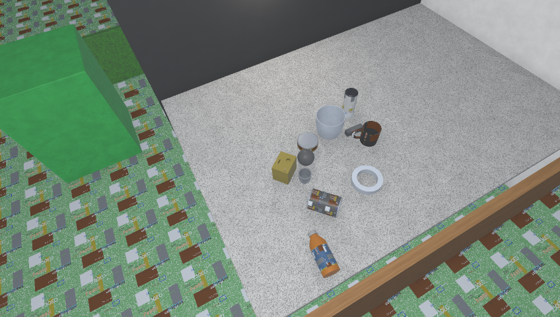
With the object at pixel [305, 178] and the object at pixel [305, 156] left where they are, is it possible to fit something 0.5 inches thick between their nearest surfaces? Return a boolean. true
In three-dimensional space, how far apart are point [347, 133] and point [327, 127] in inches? 4.4
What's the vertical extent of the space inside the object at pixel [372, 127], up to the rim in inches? 3.0
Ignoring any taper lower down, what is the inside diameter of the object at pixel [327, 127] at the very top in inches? 4.4
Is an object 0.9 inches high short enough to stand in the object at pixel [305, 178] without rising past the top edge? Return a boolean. true
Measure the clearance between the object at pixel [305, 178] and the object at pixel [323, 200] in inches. 1.8
